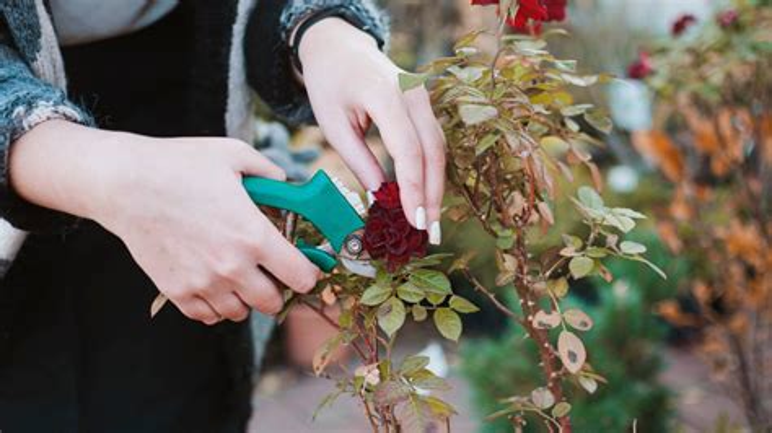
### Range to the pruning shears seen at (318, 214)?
Approximately 130.5 centimeters.

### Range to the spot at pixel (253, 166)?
Approximately 125.2 centimeters.

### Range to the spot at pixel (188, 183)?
Approximately 120.0 centimeters.

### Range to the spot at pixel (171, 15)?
Approximately 168.8 centimeters.

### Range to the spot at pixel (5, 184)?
Approximately 127.6 centimeters.

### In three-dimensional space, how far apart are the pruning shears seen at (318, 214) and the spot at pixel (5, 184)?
Estimated: 26.2 centimeters.

